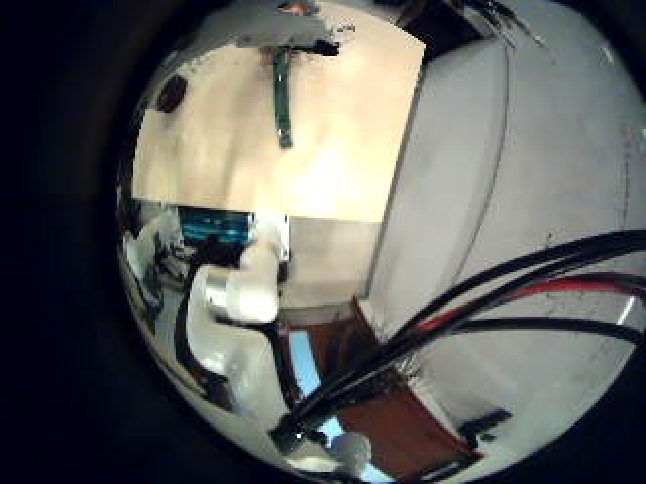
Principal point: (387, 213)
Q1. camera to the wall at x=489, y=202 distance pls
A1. 61.4 cm.

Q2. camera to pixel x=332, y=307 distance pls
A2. 141.3 cm.

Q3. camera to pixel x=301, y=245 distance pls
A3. 109.2 cm.

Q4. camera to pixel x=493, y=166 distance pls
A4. 61.2 cm.

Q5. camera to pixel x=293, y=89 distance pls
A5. 28.9 cm.

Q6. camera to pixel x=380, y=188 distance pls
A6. 51.8 cm.

